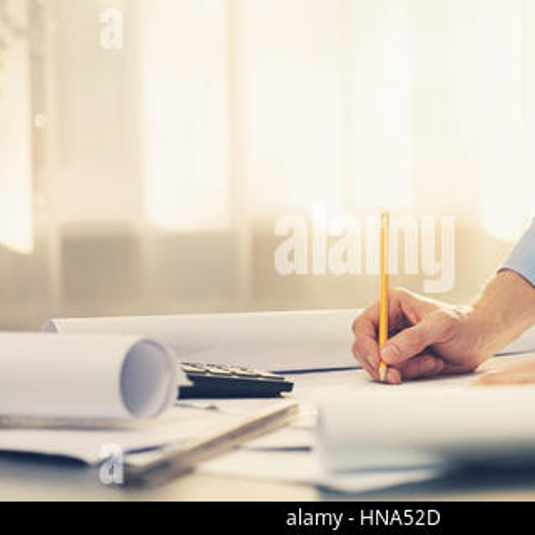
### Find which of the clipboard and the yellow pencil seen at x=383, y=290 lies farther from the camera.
yellow pencil

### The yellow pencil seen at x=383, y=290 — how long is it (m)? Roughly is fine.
0.2

